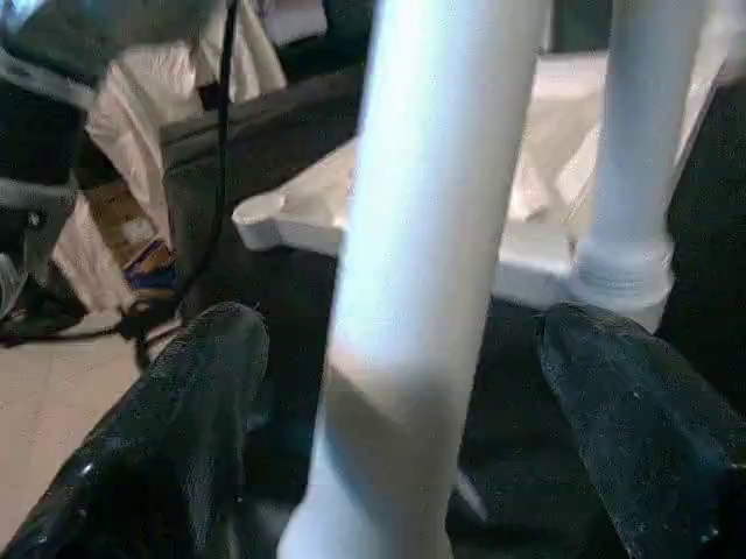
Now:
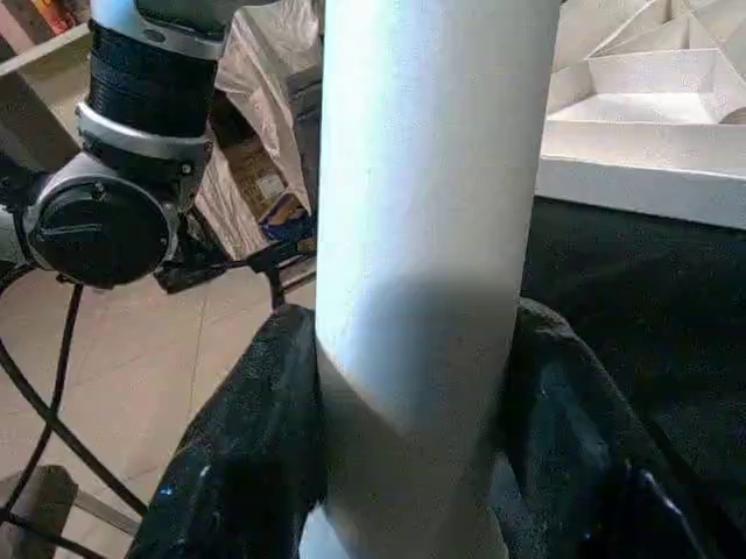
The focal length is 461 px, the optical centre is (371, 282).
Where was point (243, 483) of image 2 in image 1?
on the gripper
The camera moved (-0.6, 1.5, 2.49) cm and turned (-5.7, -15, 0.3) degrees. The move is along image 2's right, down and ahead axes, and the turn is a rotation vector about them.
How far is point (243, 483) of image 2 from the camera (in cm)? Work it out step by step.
Match in image 1: it moves with the camera, so can't triangulate
Depth by eye ≈ 5.9 cm
